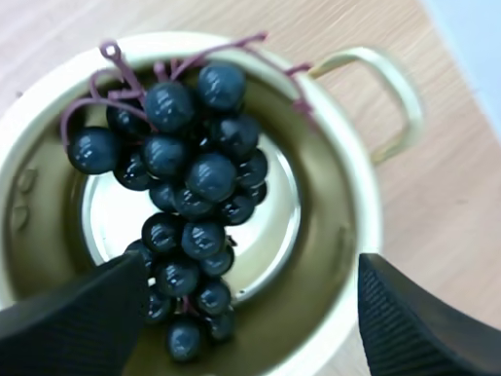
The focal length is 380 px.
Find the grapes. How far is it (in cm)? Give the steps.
Position in the image: (191, 210)
Endpoints: (173, 195), (206, 215)
Span in the image = √((206 − 173)² + (215 − 195)²) = 39 px
Real span ≈ 1.6 cm
Depth = focal length × real span / span in the image = 380 × 1.6 / 39 = 15.6 cm
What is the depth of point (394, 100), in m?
0.258
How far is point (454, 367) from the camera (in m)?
0.058
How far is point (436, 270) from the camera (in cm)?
27.1
